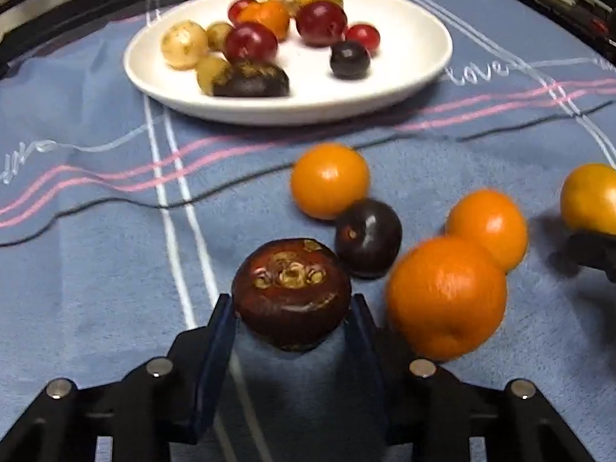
Please work out how wide the dark brown fruit @ x=291, y=289 is.

Probably around 0.039 m.

Is it the orange fruit @ x=444, y=294 or the white plate @ x=413, y=56 that's closer to the camera?

Looks like the orange fruit.

